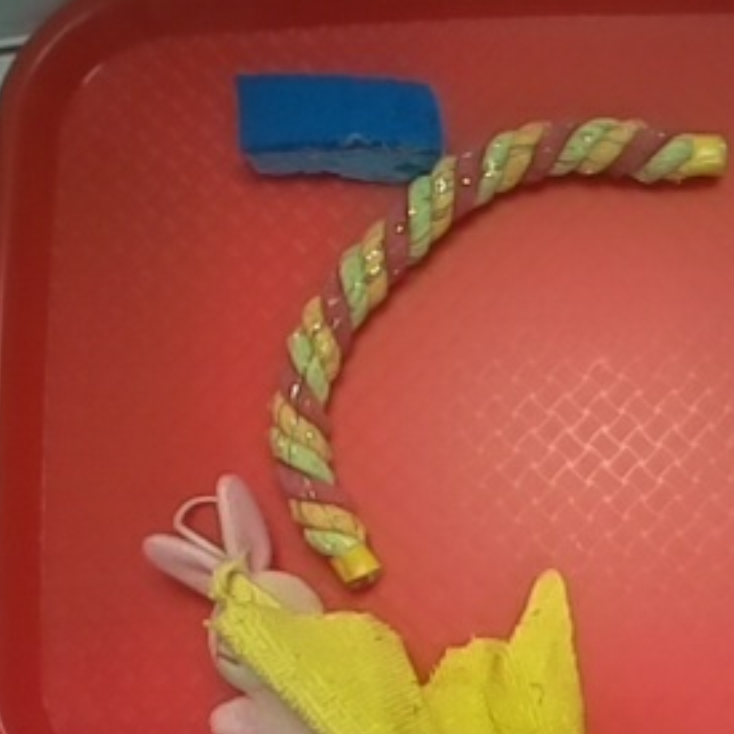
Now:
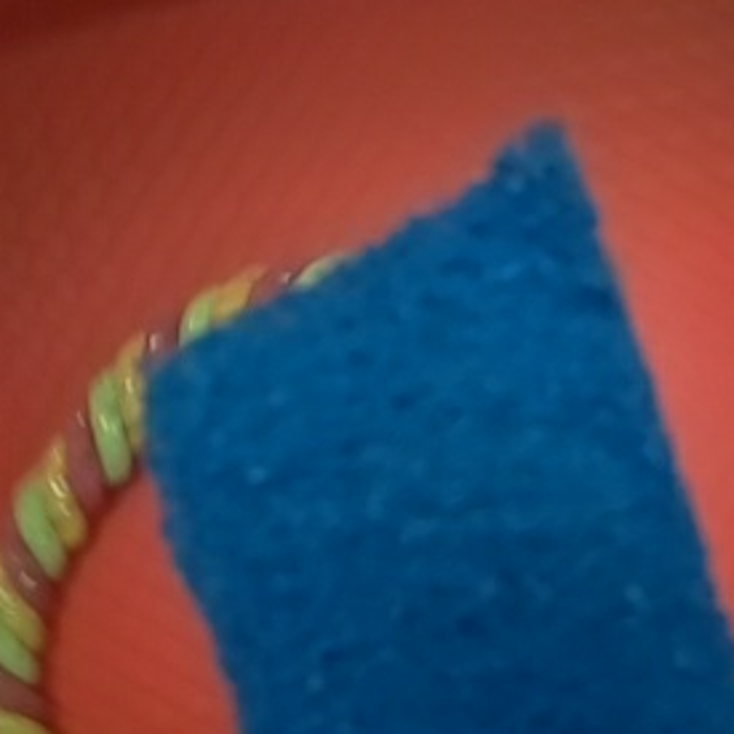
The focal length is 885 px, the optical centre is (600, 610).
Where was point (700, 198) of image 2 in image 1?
out of view
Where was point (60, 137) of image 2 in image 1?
[465, 87]
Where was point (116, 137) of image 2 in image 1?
[508, 97]
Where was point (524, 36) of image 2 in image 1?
out of view
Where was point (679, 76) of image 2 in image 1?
out of view
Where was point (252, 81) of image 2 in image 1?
[620, 80]
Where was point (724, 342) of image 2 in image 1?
out of view
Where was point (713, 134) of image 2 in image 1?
out of view
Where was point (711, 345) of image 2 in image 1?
out of view
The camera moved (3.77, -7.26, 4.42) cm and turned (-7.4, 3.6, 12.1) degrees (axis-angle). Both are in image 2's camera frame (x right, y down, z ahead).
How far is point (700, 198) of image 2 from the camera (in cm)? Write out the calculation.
Match in image 1: out of view, so can't triangulate
Estimated depth ≈ 23.2 cm
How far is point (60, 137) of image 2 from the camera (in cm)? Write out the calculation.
Match in image 1: (465, 87)
Lens distortion: too large to triangulate
Estimated depth ≈ 21.4 cm
